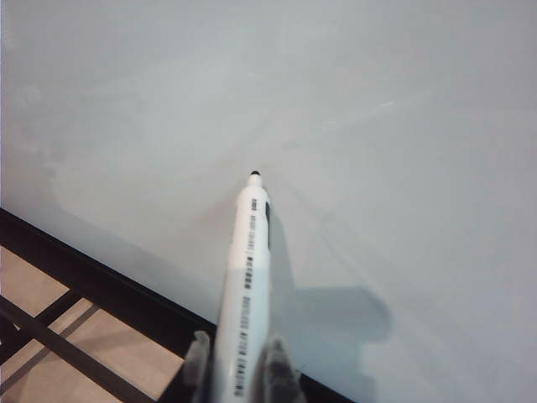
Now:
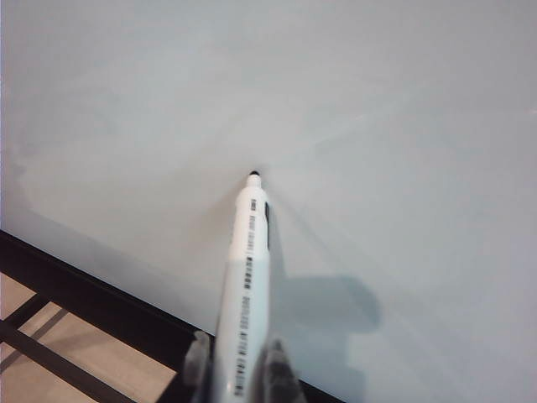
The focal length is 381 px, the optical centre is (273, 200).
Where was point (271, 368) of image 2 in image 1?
on the gripper
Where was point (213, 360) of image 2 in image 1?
on the gripper
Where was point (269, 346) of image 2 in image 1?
on the gripper
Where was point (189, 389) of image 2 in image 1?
on the gripper
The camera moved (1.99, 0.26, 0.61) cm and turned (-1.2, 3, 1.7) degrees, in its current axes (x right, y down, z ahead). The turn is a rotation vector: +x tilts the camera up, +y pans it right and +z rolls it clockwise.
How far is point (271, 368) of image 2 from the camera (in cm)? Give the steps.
Match in image 1: it moves with the camera, so can't triangulate
Depth by eye: about 8.4 cm
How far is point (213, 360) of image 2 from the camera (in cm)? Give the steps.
Match in image 1: it moves with the camera, so can't triangulate
Depth by eye: about 8.9 cm
